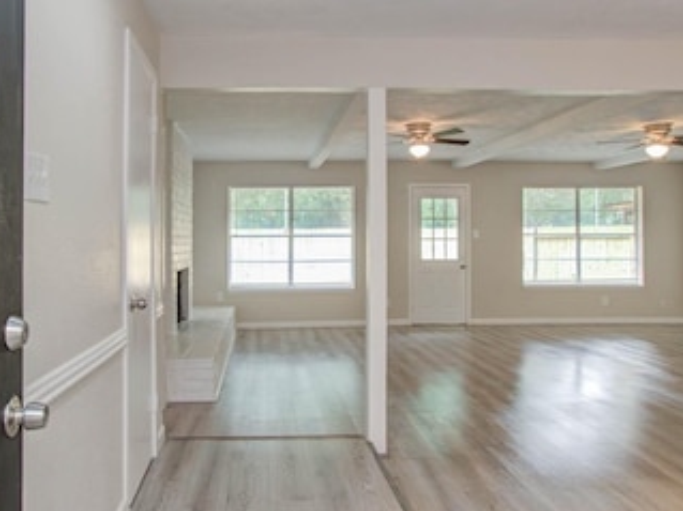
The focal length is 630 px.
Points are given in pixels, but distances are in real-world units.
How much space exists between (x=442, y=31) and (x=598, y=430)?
2598 millimetres

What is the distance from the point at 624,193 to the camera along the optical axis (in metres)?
9.54

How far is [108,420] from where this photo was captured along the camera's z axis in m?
2.29

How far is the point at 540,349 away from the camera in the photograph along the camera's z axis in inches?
281

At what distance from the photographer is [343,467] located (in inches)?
131

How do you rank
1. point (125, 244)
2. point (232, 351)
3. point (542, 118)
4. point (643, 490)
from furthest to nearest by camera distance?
1. point (232, 351)
2. point (542, 118)
3. point (643, 490)
4. point (125, 244)

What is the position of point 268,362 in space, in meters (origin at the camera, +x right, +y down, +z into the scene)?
(-0.74, 1.06, 6.24)

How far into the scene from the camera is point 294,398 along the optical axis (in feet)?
15.7

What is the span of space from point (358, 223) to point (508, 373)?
3670 millimetres

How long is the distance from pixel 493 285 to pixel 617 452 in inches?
223

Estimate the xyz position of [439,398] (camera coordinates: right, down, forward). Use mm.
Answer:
(719, 1074, 4876)

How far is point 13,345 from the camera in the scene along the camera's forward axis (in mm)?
975

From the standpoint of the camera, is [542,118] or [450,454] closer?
[450,454]

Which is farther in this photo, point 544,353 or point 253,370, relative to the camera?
point 544,353

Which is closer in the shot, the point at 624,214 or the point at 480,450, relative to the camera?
the point at 480,450

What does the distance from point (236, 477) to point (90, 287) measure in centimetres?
150

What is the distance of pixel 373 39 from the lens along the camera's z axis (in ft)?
11.7

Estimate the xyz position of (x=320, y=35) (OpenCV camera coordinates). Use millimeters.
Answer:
(-129, -1232, 3485)

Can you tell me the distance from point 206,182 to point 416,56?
5398 mm

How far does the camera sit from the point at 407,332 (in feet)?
27.4

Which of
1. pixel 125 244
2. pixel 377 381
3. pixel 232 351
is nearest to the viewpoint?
pixel 125 244

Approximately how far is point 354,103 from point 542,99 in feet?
4.84

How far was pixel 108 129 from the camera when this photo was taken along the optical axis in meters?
2.28
